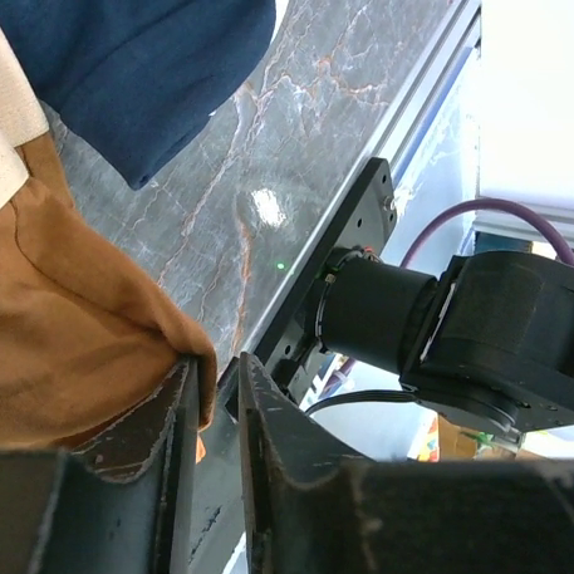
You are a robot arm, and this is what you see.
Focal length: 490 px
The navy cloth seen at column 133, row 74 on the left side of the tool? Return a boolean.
true
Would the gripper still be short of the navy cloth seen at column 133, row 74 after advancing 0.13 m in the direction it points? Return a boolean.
false
